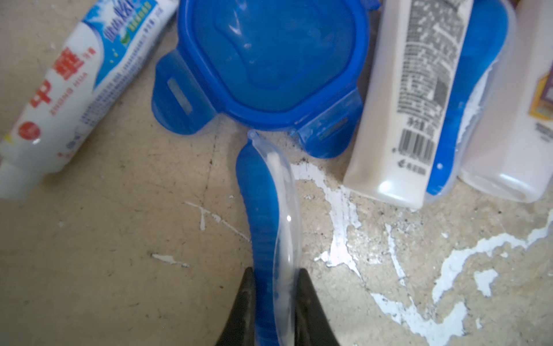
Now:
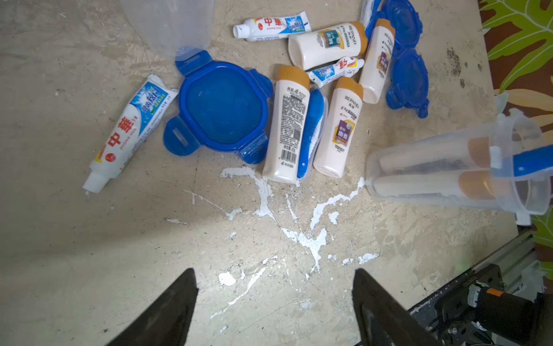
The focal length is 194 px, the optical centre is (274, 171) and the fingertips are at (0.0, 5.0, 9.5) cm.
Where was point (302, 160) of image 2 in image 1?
[438, 156]
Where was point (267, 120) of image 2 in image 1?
[365, 59]
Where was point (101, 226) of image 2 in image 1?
[42, 256]
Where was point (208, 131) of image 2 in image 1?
[233, 84]
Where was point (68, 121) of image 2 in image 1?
out of view
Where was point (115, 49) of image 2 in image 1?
out of view
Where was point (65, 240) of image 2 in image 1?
out of view
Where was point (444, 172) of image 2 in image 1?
out of view
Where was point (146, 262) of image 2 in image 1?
[114, 327]
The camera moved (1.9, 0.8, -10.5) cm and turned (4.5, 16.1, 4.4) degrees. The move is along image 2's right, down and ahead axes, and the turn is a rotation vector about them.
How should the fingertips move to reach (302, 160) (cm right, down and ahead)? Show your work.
Match in image 1: (438, 156)
Lens distortion: small
With the camera's turn undone = (438, 156) rotated by (-4.5, -16.1, -4.4) degrees = (360, 164)
Parallax in x = 360 - 302 = 58 px
Pixels from centre = 360 - 274 = 86 px
Depth = (focal length * move right - pixels from centre * move ahead) / parallax = (194 * 1.9 - 86 * (-10.5)) / 58 = (368.6 - (-903)) / 58 = 1271.6 / 58 = 21.9 cm
Right of the camera ~ 3.1 cm
Down from the camera ~ -1.1 cm
Offset = (right, down, depth) - fingertips = (3.1, -1.1, 21.9) - (0.0, 5.0, 9.5) = (3.1, -6.1, 12.4) cm
Between the fingers? no
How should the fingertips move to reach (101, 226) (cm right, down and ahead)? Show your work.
Match in image 1: (42, 256)
Lens distortion: small
With the camera's turn undone = (42, 256) rotated by (-4.5, -16.1, -4.4) degrees = (-177, 367)
Parallax in x = -177 - 101 = -278 px
Pixels from centre = -177 - 274 = -451 px
Depth = (focal length * move right - pixels from centre * move ahead) / parallax = (194 * 1.9 - (-451) * (-10.5)) / (-278) = (368.6 - 4735.5) / (-278) = -4366.9 / (-278) = 15.7 cm
Right of the camera ~ -14.0 cm
Down from the camera ~ 4.2 cm
Offset = (right, down, depth) - fingertips = (-14.0, 4.2, 15.7) - (0.0, 5.0, 9.5) = (-14.0, -0.8, 6.2) cm
Between the fingers? no
